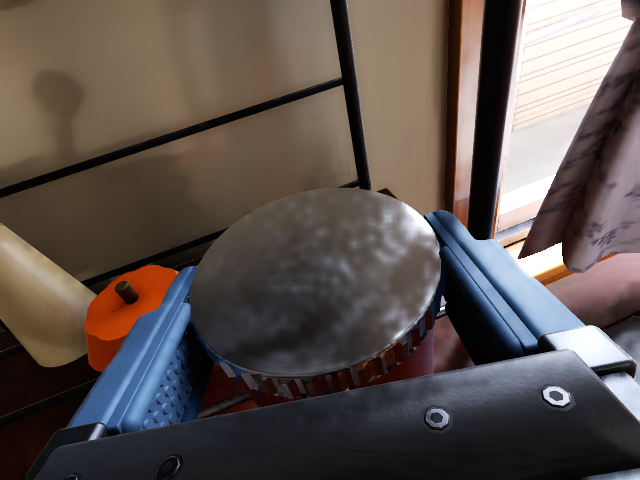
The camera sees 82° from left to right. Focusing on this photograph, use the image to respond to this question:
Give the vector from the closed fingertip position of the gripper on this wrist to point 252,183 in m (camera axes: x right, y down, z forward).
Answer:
(-0.068, -0.070, 0.224)

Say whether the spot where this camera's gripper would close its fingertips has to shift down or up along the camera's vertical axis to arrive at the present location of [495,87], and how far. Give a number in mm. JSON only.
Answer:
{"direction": "up", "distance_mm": 69}

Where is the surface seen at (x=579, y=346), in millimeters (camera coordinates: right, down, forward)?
(50, 21, 71)

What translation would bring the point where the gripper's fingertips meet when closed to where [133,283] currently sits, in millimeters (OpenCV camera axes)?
(-112, 14, 70)

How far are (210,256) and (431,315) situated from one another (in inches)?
3.34

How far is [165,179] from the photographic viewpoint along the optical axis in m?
0.345

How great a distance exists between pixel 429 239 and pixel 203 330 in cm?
8.0

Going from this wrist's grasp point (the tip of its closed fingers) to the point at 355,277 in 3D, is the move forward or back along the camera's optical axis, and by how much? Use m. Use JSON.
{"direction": "back", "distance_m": 0.033}

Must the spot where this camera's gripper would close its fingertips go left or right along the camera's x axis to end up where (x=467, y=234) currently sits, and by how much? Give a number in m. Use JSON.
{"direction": "right", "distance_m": 0.050}

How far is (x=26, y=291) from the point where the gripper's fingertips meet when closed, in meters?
0.185

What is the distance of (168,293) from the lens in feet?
0.438

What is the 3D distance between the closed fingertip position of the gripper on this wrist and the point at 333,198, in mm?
30

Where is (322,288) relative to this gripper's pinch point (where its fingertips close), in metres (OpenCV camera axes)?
(0.002, 0.004, -0.033)

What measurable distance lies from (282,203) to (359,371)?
85 millimetres

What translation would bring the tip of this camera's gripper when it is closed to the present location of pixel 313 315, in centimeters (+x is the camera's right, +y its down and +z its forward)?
(-0.1, 1.1, -4.1)

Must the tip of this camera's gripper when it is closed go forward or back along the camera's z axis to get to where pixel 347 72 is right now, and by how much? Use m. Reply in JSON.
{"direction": "forward", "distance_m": 0.124}

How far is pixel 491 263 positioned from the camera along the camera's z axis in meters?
0.104

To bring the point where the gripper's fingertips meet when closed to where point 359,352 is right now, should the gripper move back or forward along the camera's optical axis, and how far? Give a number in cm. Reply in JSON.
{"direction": "back", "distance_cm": 5.3}

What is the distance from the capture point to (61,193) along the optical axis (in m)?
0.323

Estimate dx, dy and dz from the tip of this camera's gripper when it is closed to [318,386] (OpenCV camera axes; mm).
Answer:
(0, 28, -52)
